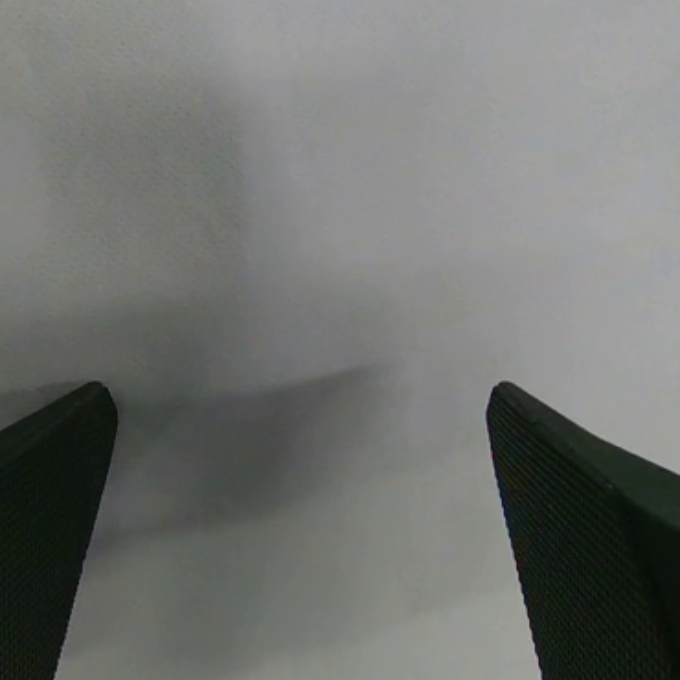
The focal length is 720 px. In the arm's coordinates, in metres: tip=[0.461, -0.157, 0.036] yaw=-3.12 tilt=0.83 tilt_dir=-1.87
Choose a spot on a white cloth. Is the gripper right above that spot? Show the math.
White cloth: pixel (307, 151)
Going straight down, the gripper lands at: (274, 383)
Error right in the image ~ 0.007 m
Error up in the image ~ 0.052 m
Image right, in the arm's axes = (cos(yaw), sin(yaw)) = (cos(-3.12), sin(-3.12)) = (-1.000, -0.022)
Image up, in the arm's axes = (-sin(yaw), cos(yaw)) = (0.022, -1.000)
Move = error right * image right + error up * image up = 0.007 * (-1.000, -0.022) + 0.052 * (0.022, -1.000) = (-0.006, -0.052) m
Target = tip + move = (0.461, -0.157) + (-0.006, -0.052) = (0.455, -0.209) m
Length of the move = sqrt((-0.006)**2 + (-0.052)**2) = 0.052 m
Lined up (within 0.02 m)? 0.052 >= 0.02, so no
